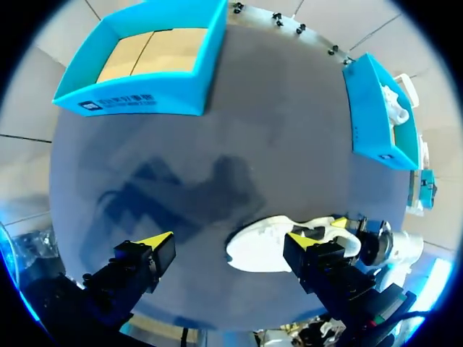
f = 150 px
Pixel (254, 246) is 60mm above the table.
